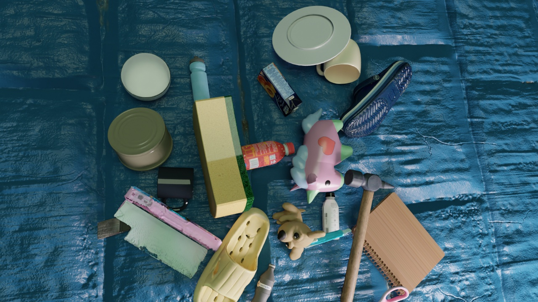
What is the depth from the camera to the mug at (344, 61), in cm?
103.3
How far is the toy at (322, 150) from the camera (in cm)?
95.6
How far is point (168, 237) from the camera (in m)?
0.80
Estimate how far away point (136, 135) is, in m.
0.83
